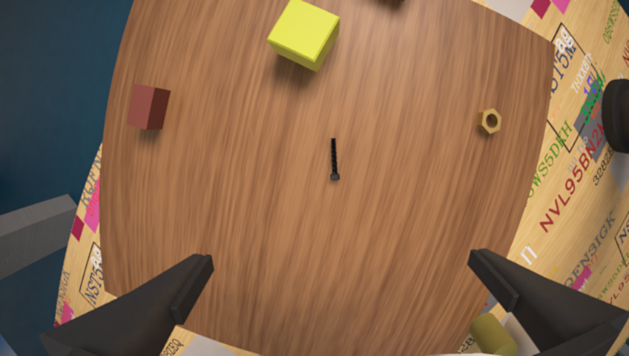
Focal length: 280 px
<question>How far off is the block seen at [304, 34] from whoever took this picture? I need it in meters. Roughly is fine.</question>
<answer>0.18</answer>
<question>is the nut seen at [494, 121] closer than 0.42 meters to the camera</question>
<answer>Yes.</answer>
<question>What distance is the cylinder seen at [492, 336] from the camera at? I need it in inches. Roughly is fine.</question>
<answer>8</answer>
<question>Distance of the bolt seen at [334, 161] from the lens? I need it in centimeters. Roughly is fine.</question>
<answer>22</answer>
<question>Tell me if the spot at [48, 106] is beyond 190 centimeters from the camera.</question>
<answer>No.</answer>
